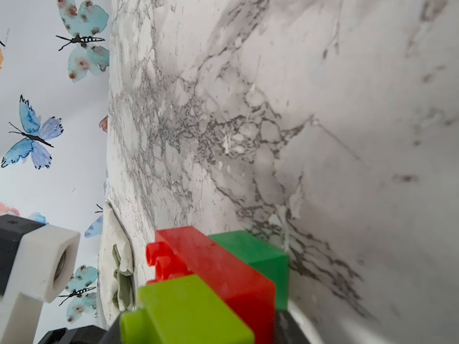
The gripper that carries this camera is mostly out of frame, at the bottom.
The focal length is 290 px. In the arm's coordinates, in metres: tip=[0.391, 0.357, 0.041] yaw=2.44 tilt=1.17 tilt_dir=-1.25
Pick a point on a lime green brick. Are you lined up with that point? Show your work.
Lime green brick: pixel (190, 343)
Going straight down, the gripper lands at: (280, 309)
Offset right in the picture ≈ 0.029 m (as if seen from straight overhead; perspective puts the point's pixel left of the landing spot)
Offset up in the picture ≈ 0.014 m (as if seen from straight overhead; perspective puts the point's pixel below the landing spot)
Picture right, in the arm's axes = (cos(yaw), sin(yaw)) = (cos(2.44), sin(2.44)) = (-0.764, 0.645)
Picture up, in the arm's axes = (-sin(yaw), cos(yaw)) = (-0.645, -0.764)
Move = offset right · picture right + offset up · picture up = 0.029 · (-0.764, 0.645) + 0.014 · (-0.645, -0.764) = (-0.031, 0.008) m
New position = tip + move = (0.391, 0.357) + (-0.031, 0.008) = (0.360, 0.365) m
Distance to move = √((-0.031)² + 0.008²) = 0.032 m
Lined up (within 0.02 m)? 0.032 ≥ 0.02, so no
